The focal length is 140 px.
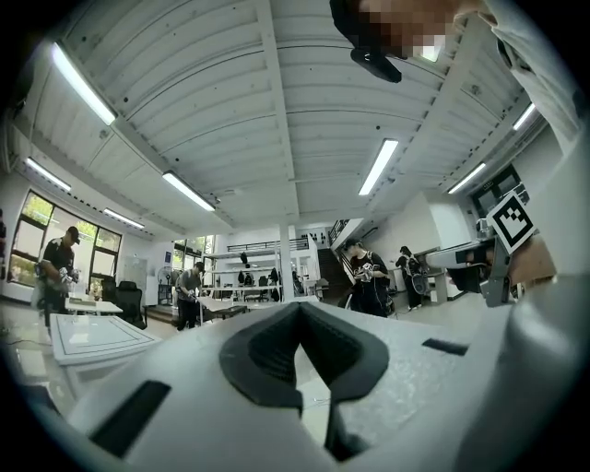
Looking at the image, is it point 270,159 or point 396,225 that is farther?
point 396,225

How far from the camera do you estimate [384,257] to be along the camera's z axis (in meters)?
4.984

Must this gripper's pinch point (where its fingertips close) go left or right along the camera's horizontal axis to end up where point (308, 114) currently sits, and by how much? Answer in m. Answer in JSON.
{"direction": "right", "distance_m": 0.134}

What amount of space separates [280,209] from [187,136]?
2.613 m

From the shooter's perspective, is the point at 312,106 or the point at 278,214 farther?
the point at 278,214

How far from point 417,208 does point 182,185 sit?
18.346 feet

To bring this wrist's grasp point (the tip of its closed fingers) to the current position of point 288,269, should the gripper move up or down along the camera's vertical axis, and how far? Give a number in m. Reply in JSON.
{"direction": "down", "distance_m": 0.815}

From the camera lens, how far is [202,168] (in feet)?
6.425

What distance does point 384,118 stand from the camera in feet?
4.486

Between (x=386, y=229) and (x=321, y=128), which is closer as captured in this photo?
(x=321, y=128)

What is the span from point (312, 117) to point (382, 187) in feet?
7.977

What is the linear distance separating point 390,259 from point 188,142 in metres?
6.392

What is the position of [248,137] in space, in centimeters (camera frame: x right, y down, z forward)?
(-65.6, -133.4, 161.7)

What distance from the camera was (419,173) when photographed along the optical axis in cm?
240.8

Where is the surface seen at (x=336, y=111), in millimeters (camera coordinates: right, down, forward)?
(482, -1532, 1342)

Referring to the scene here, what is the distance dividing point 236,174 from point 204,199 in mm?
734

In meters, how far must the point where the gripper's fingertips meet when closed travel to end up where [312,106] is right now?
1.979

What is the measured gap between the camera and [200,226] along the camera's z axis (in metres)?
4.042

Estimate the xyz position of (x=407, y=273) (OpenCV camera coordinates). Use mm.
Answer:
(2894, 984, 3012)

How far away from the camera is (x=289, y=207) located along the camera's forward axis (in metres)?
3.615

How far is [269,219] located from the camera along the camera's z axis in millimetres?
3951

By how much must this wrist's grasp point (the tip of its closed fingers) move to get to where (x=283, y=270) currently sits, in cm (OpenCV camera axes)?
(-34.5, 83.7, 337.0)

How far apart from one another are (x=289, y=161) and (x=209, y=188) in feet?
5.713

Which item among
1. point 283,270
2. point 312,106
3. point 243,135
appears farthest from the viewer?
point 283,270

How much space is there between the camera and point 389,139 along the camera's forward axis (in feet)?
4.461

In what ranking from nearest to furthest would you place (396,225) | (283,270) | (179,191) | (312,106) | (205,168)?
(312,106) < (205,168) < (179,191) < (283,270) < (396,225)

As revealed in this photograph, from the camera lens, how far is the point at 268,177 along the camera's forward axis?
8.033ft
